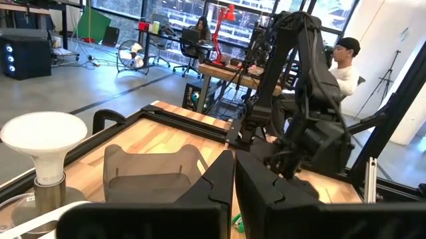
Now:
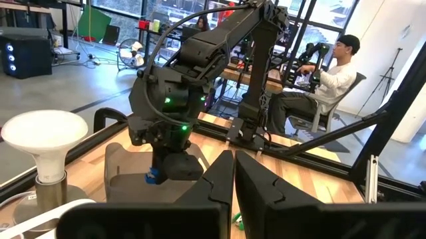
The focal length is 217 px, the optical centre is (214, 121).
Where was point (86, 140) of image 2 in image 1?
[85, 141]
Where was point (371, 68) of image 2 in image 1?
[370, 71]
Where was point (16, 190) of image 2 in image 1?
[14, 191]
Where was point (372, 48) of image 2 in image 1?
[371, 50]
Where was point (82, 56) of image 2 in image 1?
[82, 57]
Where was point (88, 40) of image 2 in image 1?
[88, 42]
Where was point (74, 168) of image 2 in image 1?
[73, 170]
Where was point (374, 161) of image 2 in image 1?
[373, 163]
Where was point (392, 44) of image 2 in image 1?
[391, 46]
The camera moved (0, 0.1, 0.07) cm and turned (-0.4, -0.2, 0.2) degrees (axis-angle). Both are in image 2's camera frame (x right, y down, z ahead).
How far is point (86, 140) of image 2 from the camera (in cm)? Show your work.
Match in image 1: (85, 141)
Lens distortion: small
Without the rotation = (85, 141) rotated by (0.4, 0.2, -0.2) degrees = (86, 140)
Shift in x = 86 - 86 = 0 px, too small to triangulate
Estimated depth ≈ 53.7 cm
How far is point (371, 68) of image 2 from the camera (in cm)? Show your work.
Match in image 1: (370, 71)
Lens distortion: small
Without the rotation = (370, 71) rotated by (0.4, 0.2, -0.2) degrees = (371, 69)
Shift in y = 69 - 68 = 1 px, too small to triangulate
Estimated depth ≈ 392.0 cm
